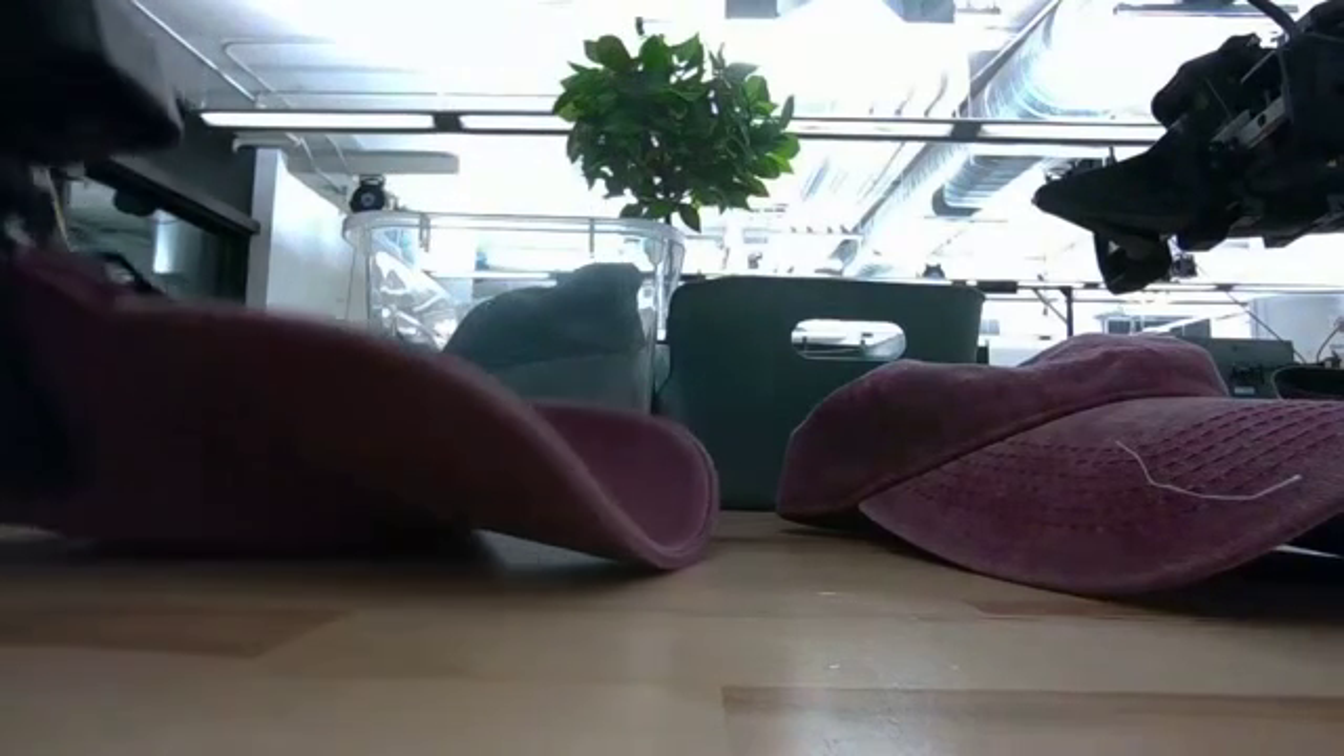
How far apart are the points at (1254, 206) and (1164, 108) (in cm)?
9.9
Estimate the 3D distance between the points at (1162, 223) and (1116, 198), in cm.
2.8
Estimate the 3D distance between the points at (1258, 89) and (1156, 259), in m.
0.12
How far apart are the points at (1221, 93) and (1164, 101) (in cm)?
4.3
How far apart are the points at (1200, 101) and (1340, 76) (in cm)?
6.7
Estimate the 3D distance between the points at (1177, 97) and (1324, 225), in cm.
10.9
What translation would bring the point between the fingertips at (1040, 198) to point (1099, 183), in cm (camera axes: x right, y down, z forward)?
2.6, -0.5, -1.5
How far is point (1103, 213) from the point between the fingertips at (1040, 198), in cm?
3.5
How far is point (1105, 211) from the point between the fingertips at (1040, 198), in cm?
3.5
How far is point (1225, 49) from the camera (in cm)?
39.1
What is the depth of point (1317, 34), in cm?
39.7
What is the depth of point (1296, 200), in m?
0.37
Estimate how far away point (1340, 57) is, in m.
0.39
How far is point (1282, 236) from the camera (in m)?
0.40
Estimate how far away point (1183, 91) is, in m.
0.41
